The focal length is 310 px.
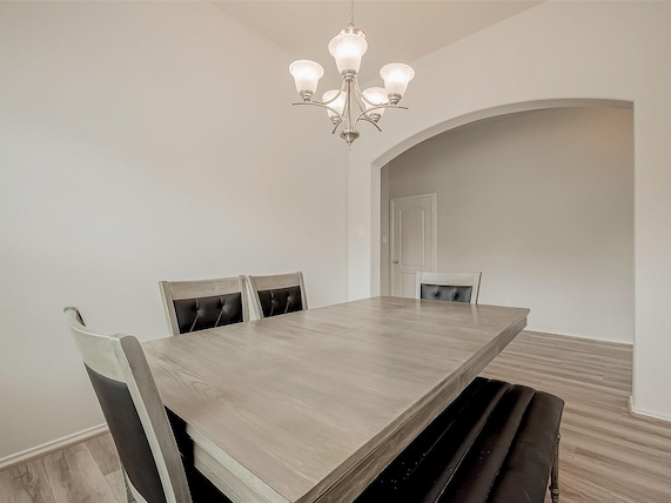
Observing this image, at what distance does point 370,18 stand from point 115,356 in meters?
3.04

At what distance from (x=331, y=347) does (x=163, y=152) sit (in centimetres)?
195

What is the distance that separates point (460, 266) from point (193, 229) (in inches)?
159

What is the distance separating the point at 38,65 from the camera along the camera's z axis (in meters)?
1.72

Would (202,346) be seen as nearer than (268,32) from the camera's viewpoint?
Yes

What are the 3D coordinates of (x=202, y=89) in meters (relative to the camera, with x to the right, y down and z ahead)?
(-1.06, -1.28, 2.42)

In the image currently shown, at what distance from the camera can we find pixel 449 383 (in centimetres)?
85

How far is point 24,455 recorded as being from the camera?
1.64 metres

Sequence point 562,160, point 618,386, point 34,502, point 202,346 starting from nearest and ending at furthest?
point 202,346 < point 34,502 < point 618,386 < point 562,160

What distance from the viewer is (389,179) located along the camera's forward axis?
5.86m

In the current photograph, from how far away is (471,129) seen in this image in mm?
4701

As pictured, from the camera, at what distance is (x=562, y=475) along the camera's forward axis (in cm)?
154

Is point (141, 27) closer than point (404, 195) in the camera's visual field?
Yes

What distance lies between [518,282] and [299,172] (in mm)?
3444

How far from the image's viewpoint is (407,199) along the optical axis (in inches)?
219

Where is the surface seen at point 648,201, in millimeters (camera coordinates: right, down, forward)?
(2117, -339, 2100)

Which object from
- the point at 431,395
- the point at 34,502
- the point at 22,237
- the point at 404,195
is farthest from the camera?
the point at 404,195

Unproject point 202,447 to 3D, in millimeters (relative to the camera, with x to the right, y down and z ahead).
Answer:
(-264, 389, 607)

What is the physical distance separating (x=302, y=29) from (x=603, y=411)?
3793mm

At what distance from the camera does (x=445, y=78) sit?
119 inches

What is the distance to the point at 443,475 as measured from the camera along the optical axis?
0.83m

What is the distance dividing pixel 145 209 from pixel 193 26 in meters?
1.51
